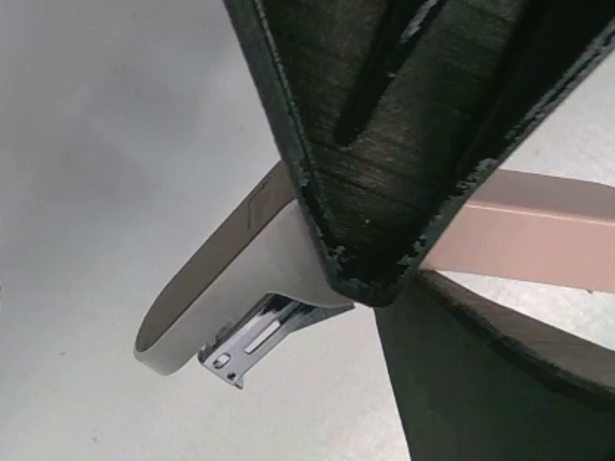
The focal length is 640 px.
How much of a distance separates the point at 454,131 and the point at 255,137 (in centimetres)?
12.0

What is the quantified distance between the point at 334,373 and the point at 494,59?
5.91 inches

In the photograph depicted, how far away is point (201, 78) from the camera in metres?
0.21

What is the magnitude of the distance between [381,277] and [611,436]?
0.175 ft

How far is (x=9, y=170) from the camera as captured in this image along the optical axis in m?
0.21

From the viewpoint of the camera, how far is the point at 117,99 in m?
0.21

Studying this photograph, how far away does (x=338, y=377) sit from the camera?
0.23 m

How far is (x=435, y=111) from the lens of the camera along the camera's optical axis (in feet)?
0.34

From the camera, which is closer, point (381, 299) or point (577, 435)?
point (577, 435)

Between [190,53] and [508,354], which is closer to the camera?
[508,354]

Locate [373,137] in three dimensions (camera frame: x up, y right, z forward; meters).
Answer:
(0.015, 0.010, 0.105)

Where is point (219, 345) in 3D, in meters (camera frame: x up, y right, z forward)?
(-0.025, -0.019, 0.137)

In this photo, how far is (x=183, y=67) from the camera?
0.697 ft

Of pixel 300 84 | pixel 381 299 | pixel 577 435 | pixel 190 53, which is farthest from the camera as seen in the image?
pixel 190 53

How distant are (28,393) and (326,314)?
13.6 centimetres

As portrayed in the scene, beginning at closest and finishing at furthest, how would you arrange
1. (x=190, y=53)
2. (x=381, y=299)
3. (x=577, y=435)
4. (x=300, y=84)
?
(x=577, y=435), (x=300, y=84), (x=381, y=299), (x=190, y=53)

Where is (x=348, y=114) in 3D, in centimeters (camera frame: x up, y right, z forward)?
(1.8, 0.6, 10.3)

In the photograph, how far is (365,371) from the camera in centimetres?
22.9

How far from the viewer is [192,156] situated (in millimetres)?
216

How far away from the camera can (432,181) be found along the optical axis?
0.11 metres

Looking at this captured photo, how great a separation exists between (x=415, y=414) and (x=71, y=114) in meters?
0.15

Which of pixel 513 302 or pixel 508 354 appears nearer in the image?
pixel 508 354

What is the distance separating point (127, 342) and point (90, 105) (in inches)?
3.32
